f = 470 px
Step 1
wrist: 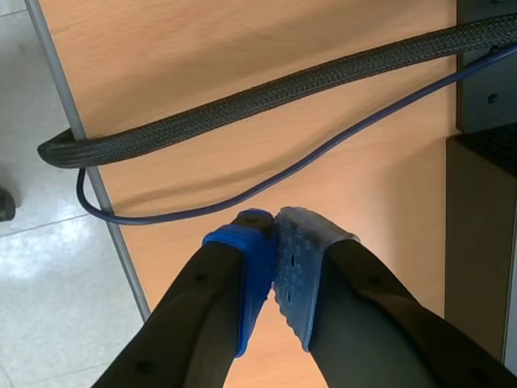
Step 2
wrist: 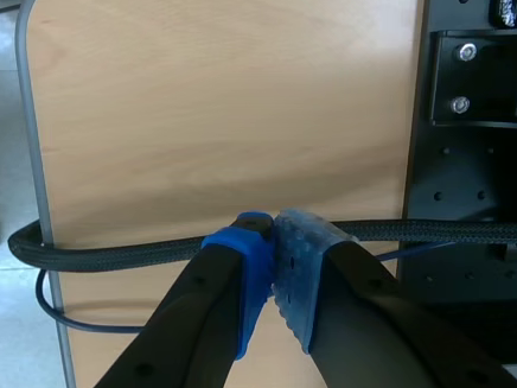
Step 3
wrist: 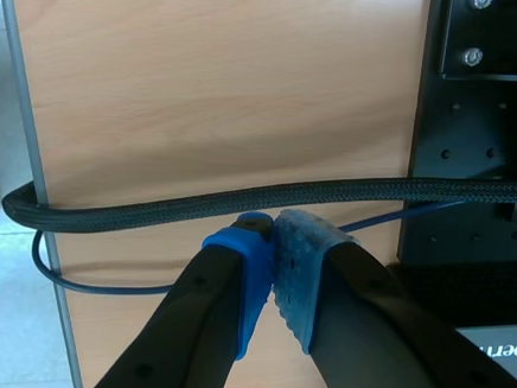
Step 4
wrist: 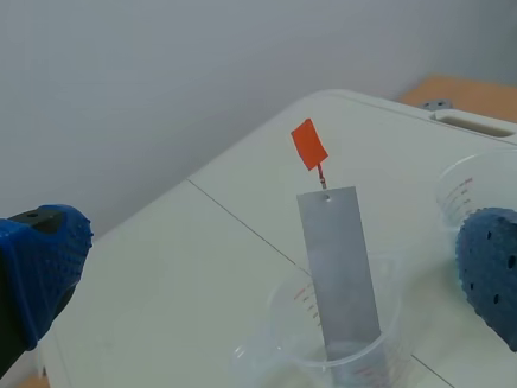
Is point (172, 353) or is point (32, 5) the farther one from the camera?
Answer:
I think point (32, 5).
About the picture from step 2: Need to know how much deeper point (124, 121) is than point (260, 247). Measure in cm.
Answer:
It's 17.1 centimetres farther away.
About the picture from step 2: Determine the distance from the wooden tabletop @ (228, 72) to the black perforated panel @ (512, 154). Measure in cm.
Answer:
roughly 18.9 centimetres
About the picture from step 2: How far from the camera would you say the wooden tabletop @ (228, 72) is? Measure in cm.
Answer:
28.3 centimetres, roughly.
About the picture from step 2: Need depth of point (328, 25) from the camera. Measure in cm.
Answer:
Somewhere near 28.2 centimetres.
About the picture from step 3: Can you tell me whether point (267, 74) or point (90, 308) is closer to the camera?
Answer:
I'd say point (267, 74).
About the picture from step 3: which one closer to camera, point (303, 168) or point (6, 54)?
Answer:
The closer one is point (303, 168).
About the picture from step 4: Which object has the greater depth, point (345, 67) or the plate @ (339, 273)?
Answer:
Point (345, 67) is further away.
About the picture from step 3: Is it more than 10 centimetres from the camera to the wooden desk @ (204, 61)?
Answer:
Yes
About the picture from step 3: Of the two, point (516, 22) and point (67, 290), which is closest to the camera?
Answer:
Looks like point (516, 22).
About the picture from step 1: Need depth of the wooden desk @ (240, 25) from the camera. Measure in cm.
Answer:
Roughly 27.0 centimetres from the viewpoint.
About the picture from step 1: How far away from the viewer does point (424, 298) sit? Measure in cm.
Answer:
I'd estimate 36.9 centimetres.
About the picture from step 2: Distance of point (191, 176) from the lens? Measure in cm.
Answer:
Maybe 29.7 centimetres.
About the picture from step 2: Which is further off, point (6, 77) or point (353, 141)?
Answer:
Point (6, 77), by depth.
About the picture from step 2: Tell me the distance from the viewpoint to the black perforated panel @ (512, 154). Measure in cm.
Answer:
30.9 centimetres from the camera.
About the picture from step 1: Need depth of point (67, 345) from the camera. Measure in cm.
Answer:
It's roughly 112.1 centimetres from the lens.
